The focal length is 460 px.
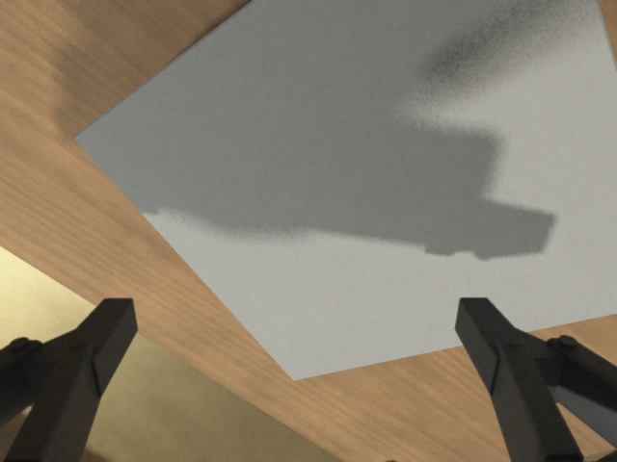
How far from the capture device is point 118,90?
0.779ft

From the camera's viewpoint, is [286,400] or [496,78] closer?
[496,78]

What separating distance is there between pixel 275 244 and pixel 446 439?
24.5 cm

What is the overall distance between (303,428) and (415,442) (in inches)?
3.73

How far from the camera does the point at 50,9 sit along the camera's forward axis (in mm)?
219

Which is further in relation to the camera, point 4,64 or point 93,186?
point 93,186

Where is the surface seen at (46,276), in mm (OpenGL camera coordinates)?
(-202, -35, -352)

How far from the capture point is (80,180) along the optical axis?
281mm

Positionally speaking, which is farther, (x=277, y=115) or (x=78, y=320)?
(x=78, y=320)

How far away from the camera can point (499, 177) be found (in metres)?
0.164

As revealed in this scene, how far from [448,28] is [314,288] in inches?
4.98

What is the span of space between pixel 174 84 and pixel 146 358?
0.937 feet

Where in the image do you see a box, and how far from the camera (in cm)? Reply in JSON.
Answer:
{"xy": [381, 169], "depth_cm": 17.4}

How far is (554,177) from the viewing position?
160mm

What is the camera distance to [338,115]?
165 millimetres

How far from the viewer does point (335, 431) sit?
0.385 meters

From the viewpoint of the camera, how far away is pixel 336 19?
146 millimetres

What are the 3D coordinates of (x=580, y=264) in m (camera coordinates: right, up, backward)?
(0.106, -0.013, -0.178)
